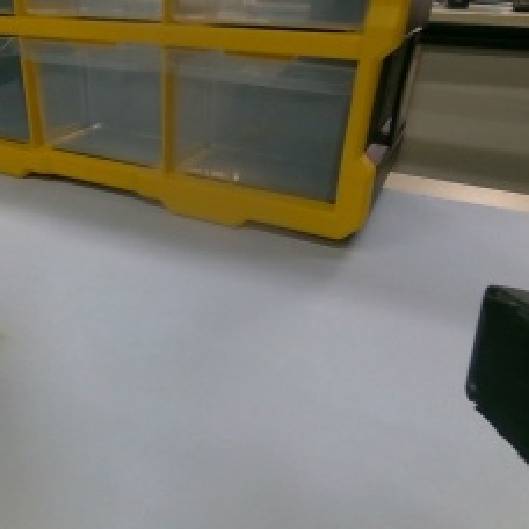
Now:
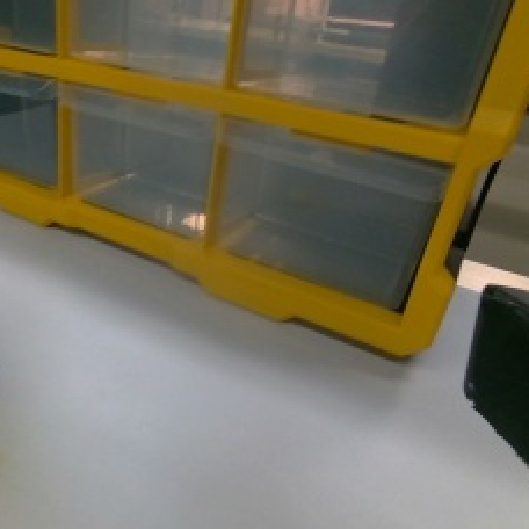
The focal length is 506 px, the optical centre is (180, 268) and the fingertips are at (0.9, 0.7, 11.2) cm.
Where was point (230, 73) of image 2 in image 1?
[167, 8]
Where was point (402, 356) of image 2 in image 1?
[340, 239]
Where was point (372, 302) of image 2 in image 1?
[311, 198]
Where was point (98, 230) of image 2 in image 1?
[71, 173]
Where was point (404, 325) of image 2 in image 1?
[337, 210]
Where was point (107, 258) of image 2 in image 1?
[81, 197]
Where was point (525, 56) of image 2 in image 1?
out of view
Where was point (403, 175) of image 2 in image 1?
[319, 76]
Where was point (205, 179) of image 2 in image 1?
[158, 109]
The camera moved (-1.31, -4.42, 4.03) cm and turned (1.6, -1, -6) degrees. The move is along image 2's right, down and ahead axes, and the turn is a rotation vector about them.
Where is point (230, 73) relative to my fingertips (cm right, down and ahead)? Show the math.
Same point in image 1: (167, 8)
Lens distortion: small
Corrected for the turn = (167, 8) rotated by (-1.6, 1, 6) degrees = (202, 26)
Disparity in y = 26 - 73 = -47 px
Pixels from centre = 26 - 268 = -242 px
Depth = (focal length * move down - pixels from centre * move ahead) / disparity = (506 * (-4.42) - (-242) * 4.03) / (-47) = (-2236.52 - (-975.26)) / (-47) = -1261.26 / (-47) = 26.8 cm
Right of the camera = (x - centre x) * depth / focal length = (230 - 180) * 26.8 / 506 = 2.6 cm
Down from the camera = (y - centre y) * depth / focal length = (73 - 268) * 26.8 / 506 = -10.3 cm
Offset = (right, down, depth) - fingertips = (2.6, -10.3, 26.8) - (0.9, 0.7, 11.2) = (1.7, -11.0, 15.6) cm
Between the fingers? no
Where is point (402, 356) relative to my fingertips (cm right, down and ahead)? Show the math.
Same point in image 1: (340, 239)
Lens distortion: small
Corrected for the turn = (340, 239) rotated by (-1.6, 1, 6) degrees = (351, 270)
Disparity in y = 270 - 356 = -86 px
Pixels from centre = 270 - 268 = 2 px
Depth = (focal length * move down - pixels from centre * move ahead) / disparity = (506 * (-4.42) - 2 * 4.03) / (-86) = (-2236.52 - 8.06) / (-86) = -2244.58 / (-86) = 26.1 cm
Right of the camera = (x - centre x) * depth / focal length = (402 - 180) * 26.1 / 506 = 11.5 cm
Down from the camera = (y - centre y) * depth / focal length = (356 - 268) * 26.1 / 506 = 4.5 cm
Offset = (right, down, depth) - fingertips = (11.5, 4.5, 26.1) - (0.9, 0.7, 11.2) = (10.6, 3.8, 14.9) cm
Between the fingers? no
